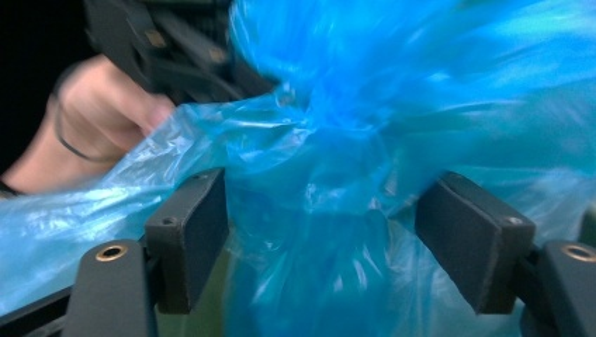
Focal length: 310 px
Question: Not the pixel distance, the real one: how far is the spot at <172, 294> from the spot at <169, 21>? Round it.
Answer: 12 cm.

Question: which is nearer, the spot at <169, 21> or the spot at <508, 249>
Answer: The spot at <508, 249>.

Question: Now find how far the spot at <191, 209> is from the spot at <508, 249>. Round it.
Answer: 8 cm.

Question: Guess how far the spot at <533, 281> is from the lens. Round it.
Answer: 7 cm.

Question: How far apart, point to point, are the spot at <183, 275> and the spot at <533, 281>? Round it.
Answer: 8 cm.

